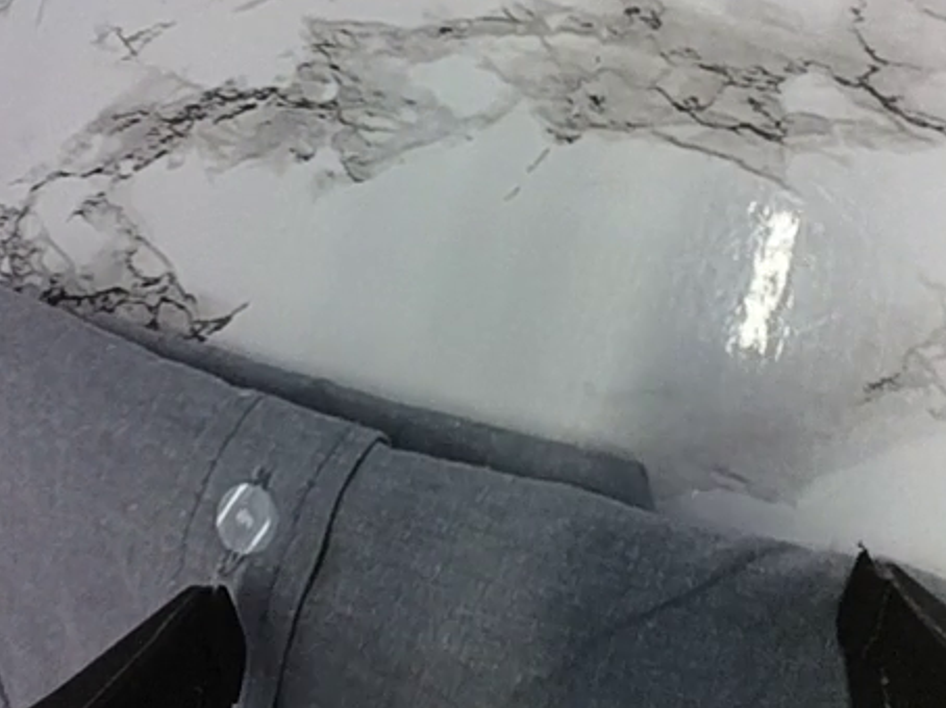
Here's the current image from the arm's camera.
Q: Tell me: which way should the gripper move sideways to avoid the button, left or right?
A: right
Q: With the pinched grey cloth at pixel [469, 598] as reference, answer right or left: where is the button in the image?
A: left
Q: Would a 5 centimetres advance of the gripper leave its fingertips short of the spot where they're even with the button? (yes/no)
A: no
